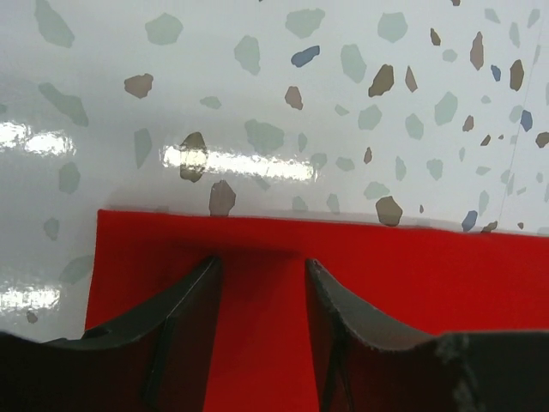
- From where this photo was taken, how far away is point (265, 55) in centimetres?
= 14.7
- How far is point (104, 17) from where the picture was taken in centimetres?
= 12.0
- How far away from the viewer does point (74, 154) sit in centimetres?
= 12.4
- Say which is nearer to the lens: point (306, 83) or point (459, 18).
= point (306, 83)
- Would you say point (161, 172) is behind point (42, 377), depth-wise, from the camera's view? Reply YES or NO.
= YES
- How long would a straight line from point (74, 154) to point (306, 83) be in centimetres?
= 10.3
- Could you work out the distance between point (265, 55) and point (42, 377) in centimetres?
= 14.0
